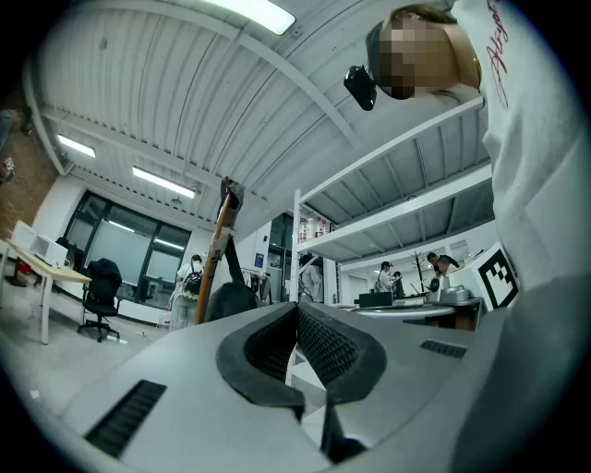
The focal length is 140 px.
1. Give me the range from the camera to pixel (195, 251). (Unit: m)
~3.184m
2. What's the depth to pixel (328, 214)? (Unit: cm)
~135.8cm
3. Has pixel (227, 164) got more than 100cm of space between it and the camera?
Yep
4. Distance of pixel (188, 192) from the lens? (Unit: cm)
~194.9cm
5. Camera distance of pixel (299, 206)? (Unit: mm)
~1145mm
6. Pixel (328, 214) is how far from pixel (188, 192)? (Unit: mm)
~2244mm
